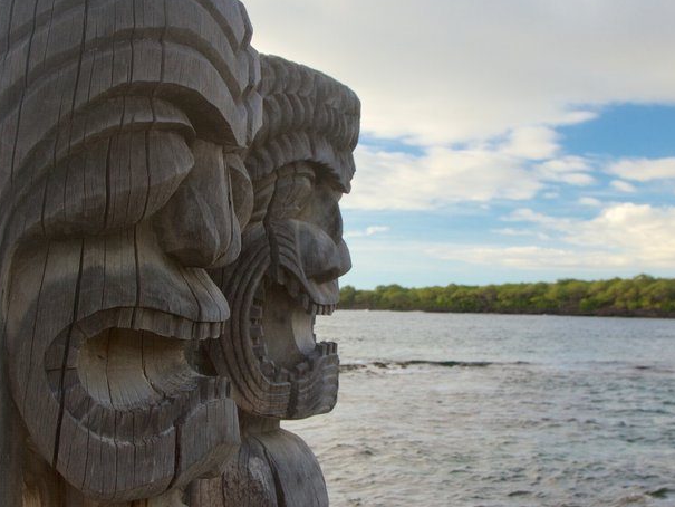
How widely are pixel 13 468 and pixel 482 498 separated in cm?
777

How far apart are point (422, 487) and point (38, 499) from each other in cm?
784

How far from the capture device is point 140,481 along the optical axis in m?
2.01

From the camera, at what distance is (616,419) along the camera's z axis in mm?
15201

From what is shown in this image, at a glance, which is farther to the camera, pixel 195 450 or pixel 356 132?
pixel 356 132

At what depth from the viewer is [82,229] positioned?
6.60 feet

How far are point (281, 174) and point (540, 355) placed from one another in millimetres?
31464

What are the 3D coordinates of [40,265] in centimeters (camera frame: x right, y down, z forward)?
(-71, 3, 201)

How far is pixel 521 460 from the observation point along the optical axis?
1115 cm

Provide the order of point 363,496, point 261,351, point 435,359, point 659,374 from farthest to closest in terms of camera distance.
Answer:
point 435,359 > point 659,374 > point 363,496 > point 261,351

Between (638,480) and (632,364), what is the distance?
771 inches

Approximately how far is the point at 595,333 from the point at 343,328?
1755 centimetres

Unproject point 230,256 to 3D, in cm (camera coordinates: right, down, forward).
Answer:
(-29, 1, 229)

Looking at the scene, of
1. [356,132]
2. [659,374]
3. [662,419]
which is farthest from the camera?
[659,374]

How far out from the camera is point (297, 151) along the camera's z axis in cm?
343

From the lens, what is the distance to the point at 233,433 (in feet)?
7.39

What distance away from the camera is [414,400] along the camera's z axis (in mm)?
17409

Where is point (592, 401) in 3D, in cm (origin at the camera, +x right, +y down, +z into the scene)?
(539, 312, 1790)

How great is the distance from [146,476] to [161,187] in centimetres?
69

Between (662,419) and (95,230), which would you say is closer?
(95,230)

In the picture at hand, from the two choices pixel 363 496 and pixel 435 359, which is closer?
pixel 363 496

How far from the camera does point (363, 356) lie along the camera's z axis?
3113 cm

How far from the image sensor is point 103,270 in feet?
6.64
